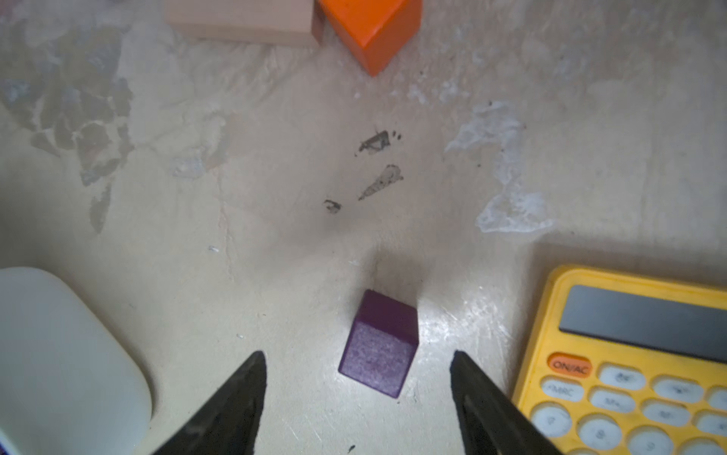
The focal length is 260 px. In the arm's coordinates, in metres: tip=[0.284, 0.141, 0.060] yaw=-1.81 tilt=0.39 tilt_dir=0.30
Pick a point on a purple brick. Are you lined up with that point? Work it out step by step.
Purple brick: pixel (379, 344)
Going straight down, the gripper lands at: (369, 342)
Gap right in the image ~ 0.005 m
Gap up in the image ~ 0.000 m
Image right, in the arm's axes = (cos(yaw), sin(yaw)) = (cos(-1.81), sin(-1.81)) = (-0.237, -0.972)
Image up, in the arm's axes = (-sin(yaw), cos(yaw)) = (0.972, -0.237)
Move = gap right * image right + gap up * image up = 0.005 * (-0.237, -0.972) + 0.000 * (0.972, -0.237) = (-0.001, -0.005) m
New position = tip + move = (0.284, 0.141) + (-0.001, -0.005) = (0.283, 0.136) m
Distance to move = sqrt((-0.001)**2 + (-0.005)**2) = 0.005 m
Lined up (within 0.02 m)? 0.005 < 0.02, so yes
